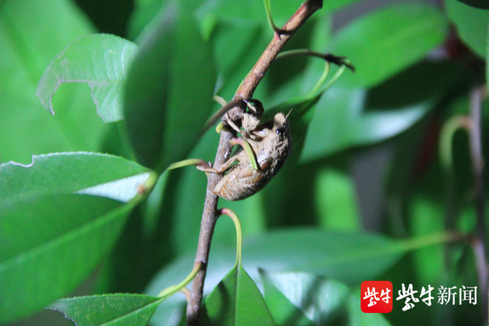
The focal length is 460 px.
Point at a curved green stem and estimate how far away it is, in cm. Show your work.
Position in the image: (317, 55)
Endpoints: (279, 53), (354, 67)
Apparent size = √((354 - 279)² + (67 - 53)²) = 76 px
True size ≈ 1.9 cm
Distance from the camera = focal length · true size / apparent size = 460 · 1.9 / 76 = 11.5 cm
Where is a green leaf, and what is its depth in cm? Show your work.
Position in the image: (299, 257)
Endpoints: (149, 284), (450, 238)
Apparent size = √((450 - 149)² + (284 - 238)²) = 304 px
True size ≈ 11.1 cm
Distance from the camera = focal length · true size / apparent size = 460 · 11.1 / 304 = 16.8 cm
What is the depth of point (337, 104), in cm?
18.6
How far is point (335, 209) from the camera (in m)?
0.226
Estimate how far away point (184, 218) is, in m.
0.195
